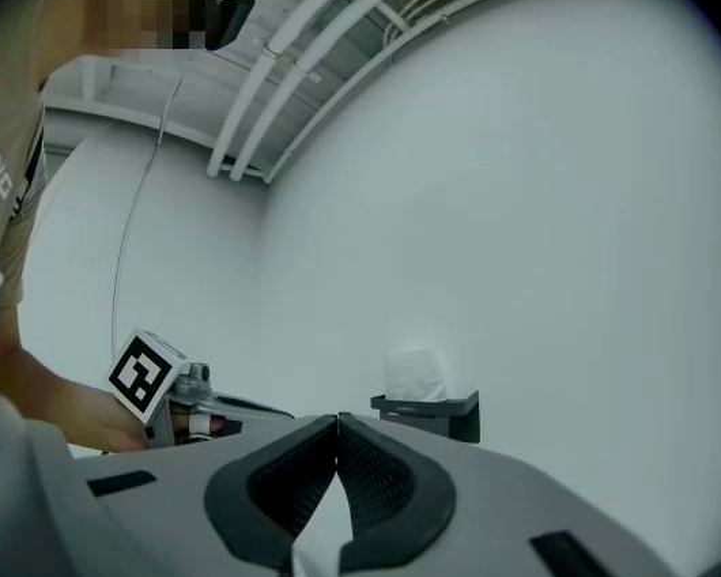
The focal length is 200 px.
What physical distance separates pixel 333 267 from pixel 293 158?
3.669 ft

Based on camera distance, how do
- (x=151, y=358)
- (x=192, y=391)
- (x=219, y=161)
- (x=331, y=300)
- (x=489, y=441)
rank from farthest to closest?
(x=219, y=161) → (x=331, y=300) → (x=489, y=441) → (x=192, y=391) → (x=151, y=358)

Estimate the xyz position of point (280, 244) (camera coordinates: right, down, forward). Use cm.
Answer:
(-42.2, -24.4, 104.7)

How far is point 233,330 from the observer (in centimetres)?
102.5

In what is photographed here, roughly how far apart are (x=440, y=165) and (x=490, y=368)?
480mm

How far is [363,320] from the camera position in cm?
53.6

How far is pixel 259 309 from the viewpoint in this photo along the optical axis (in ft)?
3.483

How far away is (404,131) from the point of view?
1.981 ft

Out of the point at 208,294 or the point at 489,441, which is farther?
the point at 208,294

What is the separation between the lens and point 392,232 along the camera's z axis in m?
0.542

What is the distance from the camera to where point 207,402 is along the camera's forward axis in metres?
0.144

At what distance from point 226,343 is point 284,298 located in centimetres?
49.1

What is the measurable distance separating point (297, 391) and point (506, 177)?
0.857m

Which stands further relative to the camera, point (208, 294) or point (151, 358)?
point (208, 294)

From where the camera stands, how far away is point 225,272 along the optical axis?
1104 mm

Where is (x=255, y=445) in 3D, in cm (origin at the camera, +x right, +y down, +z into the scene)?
(-3.9, 6.0, 5.9)

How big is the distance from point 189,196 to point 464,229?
158.3 centimetres

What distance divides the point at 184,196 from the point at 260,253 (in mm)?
677

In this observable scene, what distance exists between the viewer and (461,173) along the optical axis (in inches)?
17.22

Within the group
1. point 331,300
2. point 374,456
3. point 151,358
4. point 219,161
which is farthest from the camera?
point 219,161

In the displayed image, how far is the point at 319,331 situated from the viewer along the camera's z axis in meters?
0.652

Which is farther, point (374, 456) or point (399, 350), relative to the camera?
point (399, 350)

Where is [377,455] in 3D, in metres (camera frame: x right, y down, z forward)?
(0.008, 0.064, 0.065)
